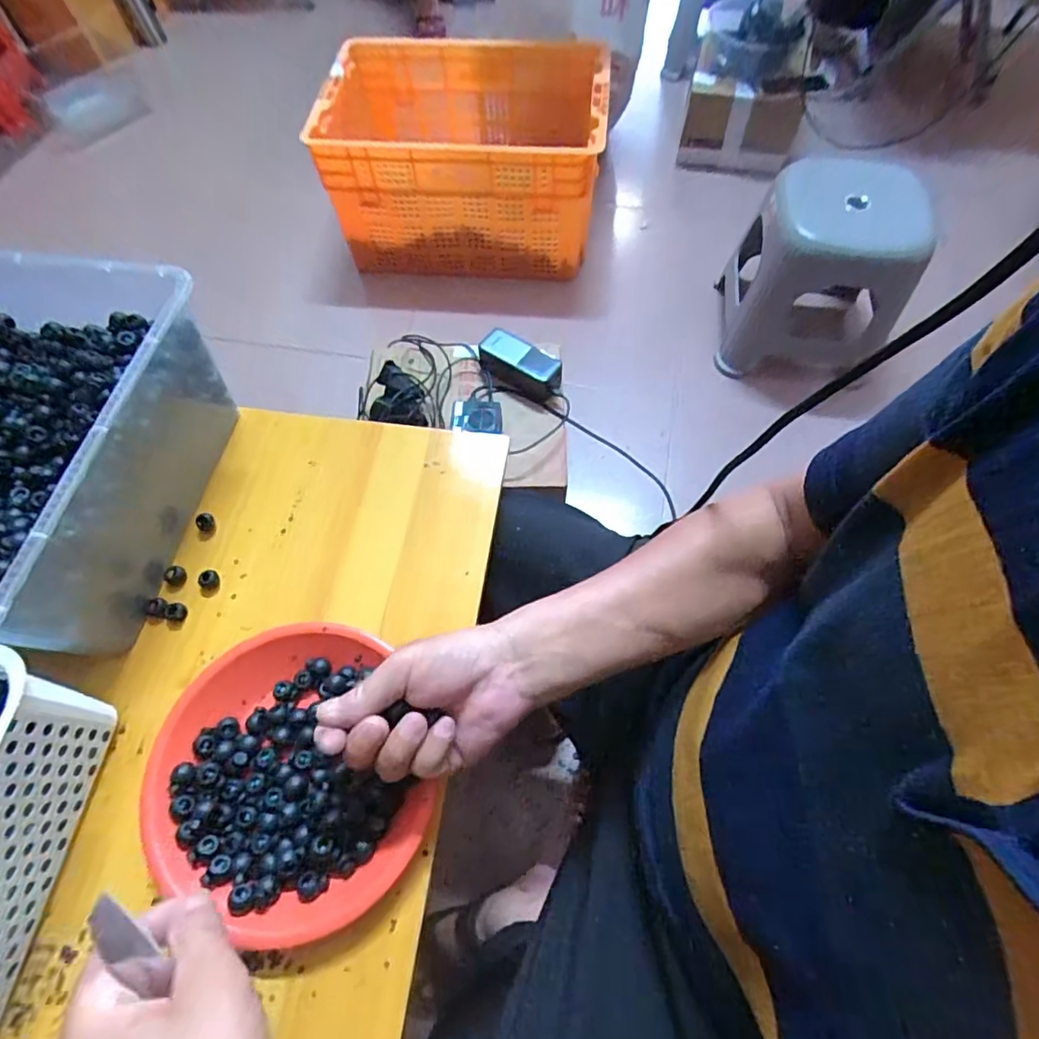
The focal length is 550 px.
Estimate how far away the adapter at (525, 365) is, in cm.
85.7
